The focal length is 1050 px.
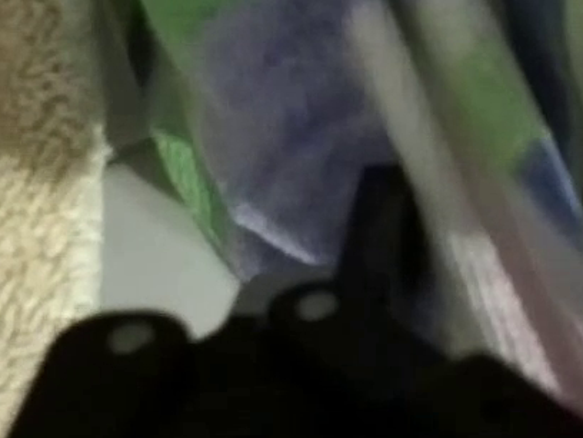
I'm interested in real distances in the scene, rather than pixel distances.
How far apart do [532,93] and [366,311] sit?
49 millimetres

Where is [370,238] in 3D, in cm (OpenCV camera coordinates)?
(1.0, 0.2, 13.4)

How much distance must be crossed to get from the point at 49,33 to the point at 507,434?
110mm

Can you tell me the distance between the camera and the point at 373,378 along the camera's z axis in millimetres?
102

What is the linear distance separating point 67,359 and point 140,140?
0.477 ft

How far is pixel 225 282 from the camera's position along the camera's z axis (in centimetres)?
24.1

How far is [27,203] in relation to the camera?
0.171 metres

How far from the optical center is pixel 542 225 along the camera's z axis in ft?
0.448

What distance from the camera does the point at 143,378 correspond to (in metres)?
0.107

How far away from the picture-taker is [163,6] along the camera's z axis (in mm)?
156

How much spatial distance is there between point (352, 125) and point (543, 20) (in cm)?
3.1

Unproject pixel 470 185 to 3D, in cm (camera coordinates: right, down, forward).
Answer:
(2.4, -0.4, 14.1)

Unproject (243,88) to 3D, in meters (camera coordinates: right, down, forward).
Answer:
(-0.006, -0.018, 0.148)

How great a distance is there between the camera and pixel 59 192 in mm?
173

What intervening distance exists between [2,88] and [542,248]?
0.086 metres

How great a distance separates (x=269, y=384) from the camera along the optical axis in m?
0.115

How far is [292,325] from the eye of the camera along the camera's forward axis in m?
0.115
